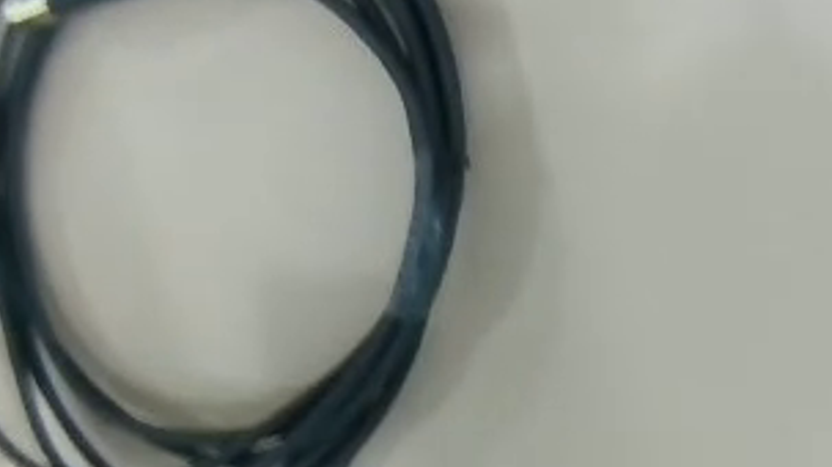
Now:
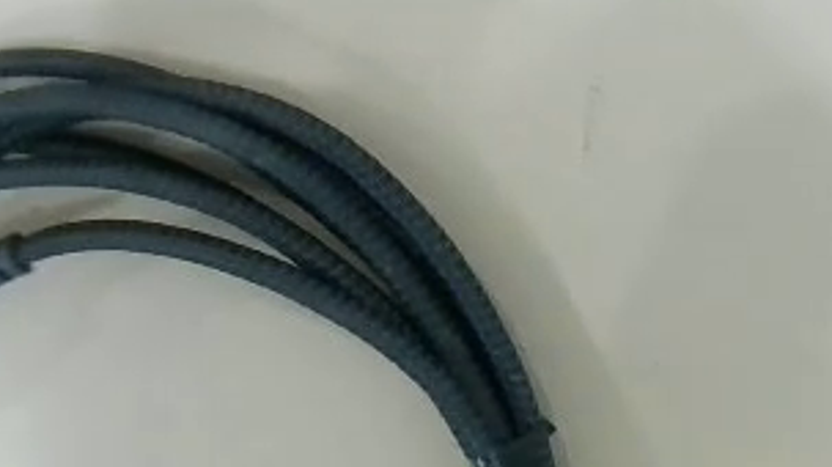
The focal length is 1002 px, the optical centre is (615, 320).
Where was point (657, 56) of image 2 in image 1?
out of view
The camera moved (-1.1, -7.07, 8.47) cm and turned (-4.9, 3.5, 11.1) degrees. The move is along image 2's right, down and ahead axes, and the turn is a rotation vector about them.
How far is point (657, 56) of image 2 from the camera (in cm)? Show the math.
In image 1: out of view, so can't triangulate
Depth ≈ 13.2 cm
